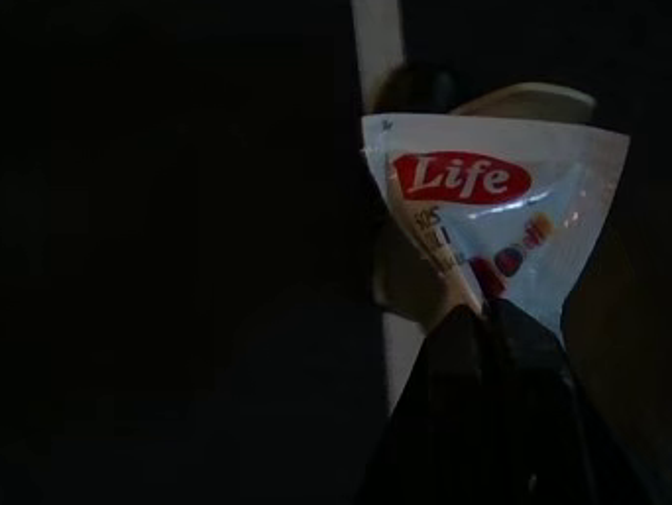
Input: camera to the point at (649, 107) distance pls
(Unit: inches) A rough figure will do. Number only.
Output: 21
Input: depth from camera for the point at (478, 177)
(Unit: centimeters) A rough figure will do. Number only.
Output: 12
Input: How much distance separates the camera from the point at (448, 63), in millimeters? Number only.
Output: 521
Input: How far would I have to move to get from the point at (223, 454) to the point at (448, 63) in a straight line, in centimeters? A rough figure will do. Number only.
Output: 30
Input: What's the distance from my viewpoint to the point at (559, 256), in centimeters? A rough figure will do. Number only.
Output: 12
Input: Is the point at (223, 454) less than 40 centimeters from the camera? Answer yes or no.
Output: no
